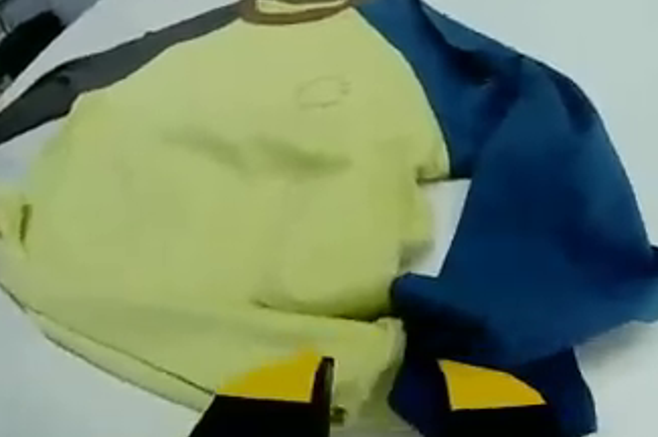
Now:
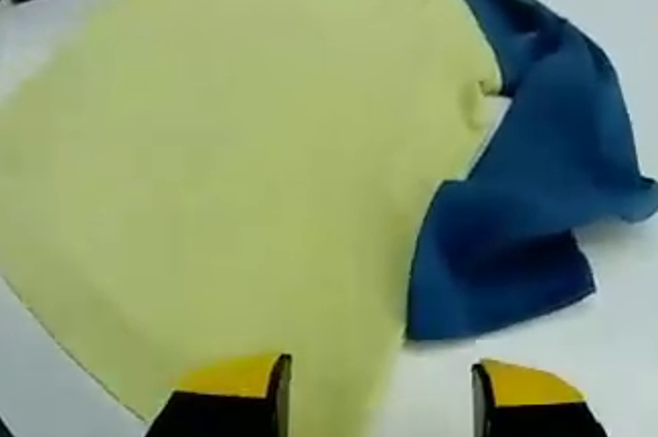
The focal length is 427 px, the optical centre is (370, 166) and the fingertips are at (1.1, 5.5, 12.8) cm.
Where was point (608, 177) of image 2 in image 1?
[609, 262]
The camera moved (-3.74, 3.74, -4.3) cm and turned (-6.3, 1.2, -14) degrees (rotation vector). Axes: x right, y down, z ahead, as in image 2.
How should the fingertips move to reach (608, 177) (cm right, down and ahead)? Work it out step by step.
In image 1: (609, 262)
Lens distortion: too large to triangulate
Estimated depth ≈ 19.8 cm
Right of the camera ≈ 12.4 cm
Down from the camera ≈ 0.5 cm
From the fingertips = (right, down, depth) − fingertips = (12.4, 0.5, 19.8) − (1.1, 5.5, 12.8) = (11.3, -5.0, 7.0) cm
Between the fingers? no
